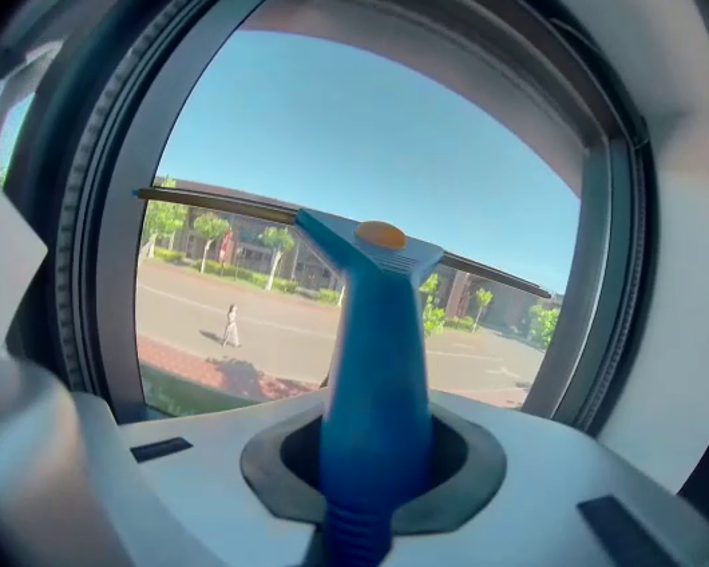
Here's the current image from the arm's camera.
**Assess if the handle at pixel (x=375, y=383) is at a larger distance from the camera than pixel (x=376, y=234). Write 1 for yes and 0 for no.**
0

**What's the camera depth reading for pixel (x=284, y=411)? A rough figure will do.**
3 inches

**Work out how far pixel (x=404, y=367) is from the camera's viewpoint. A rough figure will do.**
3 inches

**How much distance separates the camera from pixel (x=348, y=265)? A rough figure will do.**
4 inches

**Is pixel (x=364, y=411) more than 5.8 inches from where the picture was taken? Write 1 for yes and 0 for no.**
0

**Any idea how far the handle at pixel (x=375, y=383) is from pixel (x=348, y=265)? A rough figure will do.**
2 inches

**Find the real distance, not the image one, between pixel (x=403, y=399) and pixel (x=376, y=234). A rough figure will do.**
3 inches

